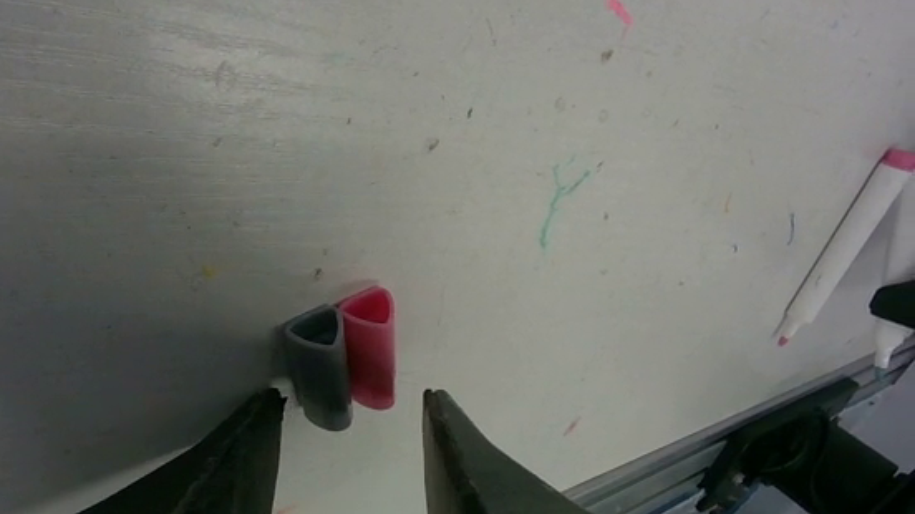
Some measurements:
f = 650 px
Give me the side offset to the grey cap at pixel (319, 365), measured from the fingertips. 0.8 centimeters left.
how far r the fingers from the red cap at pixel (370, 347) 1.3 centimeters.
